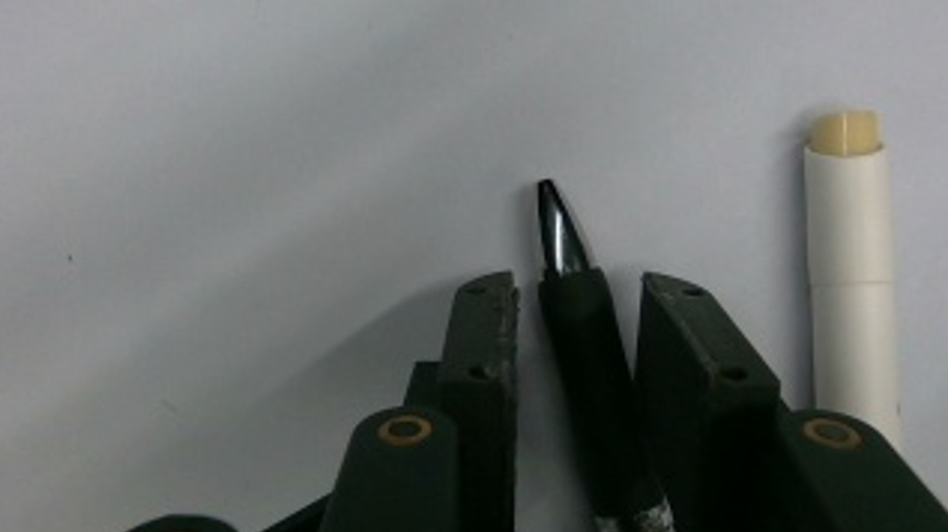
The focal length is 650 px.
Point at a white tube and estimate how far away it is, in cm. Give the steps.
Position in the image: (850, 285)
Edges: (808, 282), (891, 277)
Size in the image = sqrt((891 - 808)^2 + (282 - 277)^2) = 83 px
Actual size ≈ 1.3 cm
Distance from the camera = focal length * actual size / size in the image = 650 * 1.3 / 83 = 10.2 cm
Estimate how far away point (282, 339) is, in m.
0.110
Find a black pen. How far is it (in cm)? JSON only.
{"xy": [599, 404], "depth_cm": 9.1}
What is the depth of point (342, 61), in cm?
11.3
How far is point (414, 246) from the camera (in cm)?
11.2
